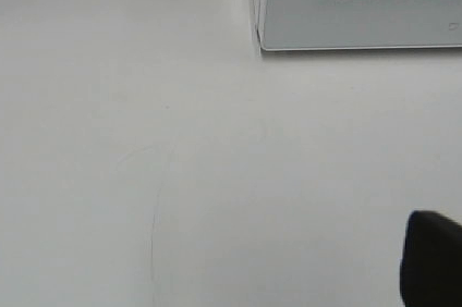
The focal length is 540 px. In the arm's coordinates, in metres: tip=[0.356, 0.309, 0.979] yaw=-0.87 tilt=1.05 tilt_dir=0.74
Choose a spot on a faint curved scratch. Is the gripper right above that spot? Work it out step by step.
Faint curved scratch: pixel (155, 216)
Where the gripper would land: below the image
Error right in the image: about -0.043 m
Error up in the image: about 0.171 m
Image right, in the arm's axes = (cos(yaw), sin(yaw)) = (cos(-0.87), sin(-0.87)) = (0.645, -0.764)
Image up, in the arm's axes = (-sin(yaw), cos(yaw)) = (0.764, 0.645)
Move = error right * image right + error up * image up = -0.043 * (0.645, -0.764) + 0.171 * (0.764, 0.645) = (0.103, 0.143) m
New position = tip + move = (0.356, 0.309) + (0.103, 0.143) = (0.459, 0.452) m
Distance to move = sqrt(0.103^2 + 0.143^2) = 0.176 m
Lined up (within 0.02 m)? 0.176 >= 0.02, so no
